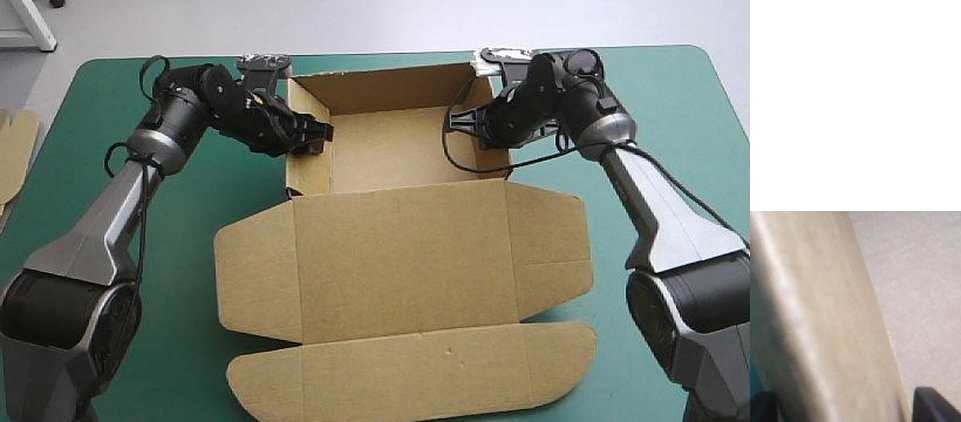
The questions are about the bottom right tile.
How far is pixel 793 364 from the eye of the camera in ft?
0.273

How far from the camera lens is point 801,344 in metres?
0.082

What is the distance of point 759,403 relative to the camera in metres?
0.105

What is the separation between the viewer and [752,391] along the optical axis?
0.749 ft

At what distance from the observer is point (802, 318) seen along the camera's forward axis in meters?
0.082

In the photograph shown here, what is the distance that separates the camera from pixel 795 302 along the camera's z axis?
82mm

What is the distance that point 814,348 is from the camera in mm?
83

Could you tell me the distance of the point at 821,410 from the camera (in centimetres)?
8.4

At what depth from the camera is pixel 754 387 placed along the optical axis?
0.229 meters

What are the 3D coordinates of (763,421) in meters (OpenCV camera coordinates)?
(-0.024, 0.027, 0.098)
